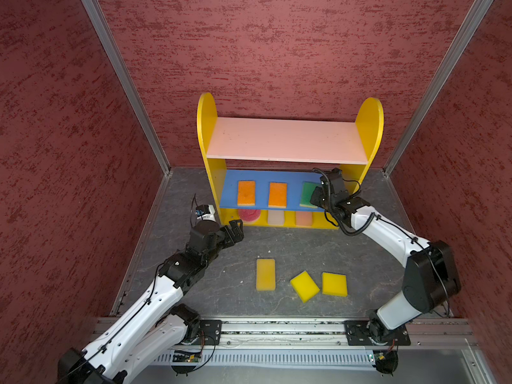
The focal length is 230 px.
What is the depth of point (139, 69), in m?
0.884
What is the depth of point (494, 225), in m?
0.689
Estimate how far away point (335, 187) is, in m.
0.676
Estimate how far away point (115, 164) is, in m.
0.858
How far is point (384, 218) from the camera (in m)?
0.568
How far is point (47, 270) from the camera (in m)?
0.592
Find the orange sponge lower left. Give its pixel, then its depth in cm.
(277, 191), 93.7 cm
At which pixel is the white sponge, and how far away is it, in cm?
(275, 217), 99.6 cm
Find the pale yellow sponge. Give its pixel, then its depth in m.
(265, 269), 0.879 m
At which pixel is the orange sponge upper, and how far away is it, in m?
(246, 189), 0.939 m
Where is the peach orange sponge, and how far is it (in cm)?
(302, 218), 100.1 cm
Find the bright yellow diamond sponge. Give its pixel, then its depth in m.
(306, 287), 0.837 m
